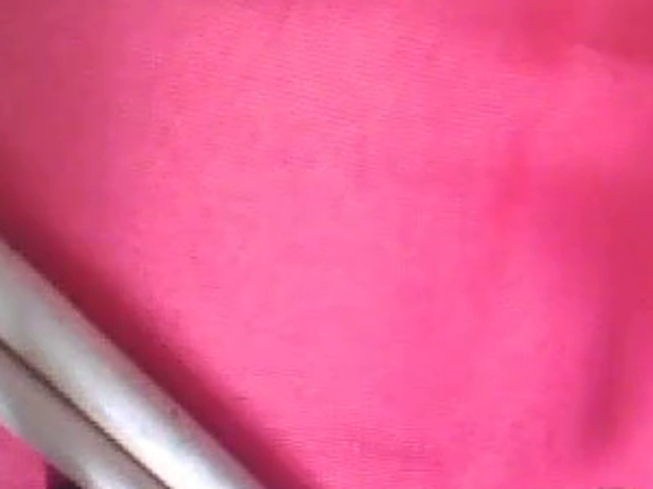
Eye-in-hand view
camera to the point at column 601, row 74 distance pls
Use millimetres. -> I'd estimate 110 mm.
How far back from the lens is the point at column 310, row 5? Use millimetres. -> Looks like 100 mm.
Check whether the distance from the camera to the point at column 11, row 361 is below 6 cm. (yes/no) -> no
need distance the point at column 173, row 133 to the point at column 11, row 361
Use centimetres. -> Just about 3 cm.
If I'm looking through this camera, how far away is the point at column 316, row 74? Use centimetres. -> I'd say 10 cm.
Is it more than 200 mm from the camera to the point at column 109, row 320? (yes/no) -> no
